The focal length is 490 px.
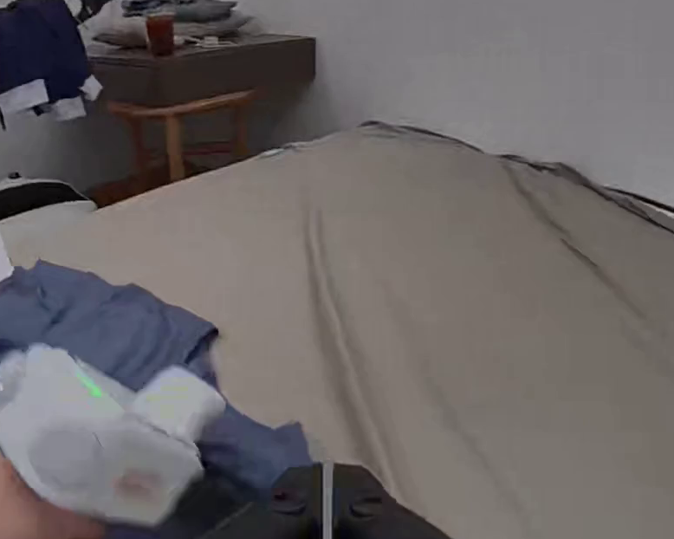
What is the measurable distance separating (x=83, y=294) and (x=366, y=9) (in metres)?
1.168

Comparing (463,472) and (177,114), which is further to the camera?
(177,114)

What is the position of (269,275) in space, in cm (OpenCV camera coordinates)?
(-9.7, 0.8, 70.7)

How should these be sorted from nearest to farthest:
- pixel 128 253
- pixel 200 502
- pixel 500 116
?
pixel 200 502 < pixel 128 253 < pixel 500 116

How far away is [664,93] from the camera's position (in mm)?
900

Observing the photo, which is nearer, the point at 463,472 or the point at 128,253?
the point at 463,472

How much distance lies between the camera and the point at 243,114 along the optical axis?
1.432m

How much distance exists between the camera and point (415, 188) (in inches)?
39.80

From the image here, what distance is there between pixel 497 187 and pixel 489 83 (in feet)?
1.161

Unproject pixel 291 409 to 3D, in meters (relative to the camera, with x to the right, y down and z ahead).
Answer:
(-0.046, 0.142, 0.486)

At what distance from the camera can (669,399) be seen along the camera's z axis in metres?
0.484

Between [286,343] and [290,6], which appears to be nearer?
[286,343]

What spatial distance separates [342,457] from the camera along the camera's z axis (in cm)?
43.4

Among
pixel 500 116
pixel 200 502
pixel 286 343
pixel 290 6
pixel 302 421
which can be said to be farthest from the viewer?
pixel 290 6

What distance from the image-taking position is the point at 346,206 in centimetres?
92.3

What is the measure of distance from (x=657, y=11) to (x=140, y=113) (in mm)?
1307

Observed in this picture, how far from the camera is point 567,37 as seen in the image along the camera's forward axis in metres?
1.006

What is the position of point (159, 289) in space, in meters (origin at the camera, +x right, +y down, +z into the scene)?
(-0.251, 0.029, 0.669)

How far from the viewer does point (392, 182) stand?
1.040m

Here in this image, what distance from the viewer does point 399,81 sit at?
1.383 meters

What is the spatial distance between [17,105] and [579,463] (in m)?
1.280

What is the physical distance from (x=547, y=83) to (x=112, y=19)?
1.436 m

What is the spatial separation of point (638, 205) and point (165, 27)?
49.69 inches
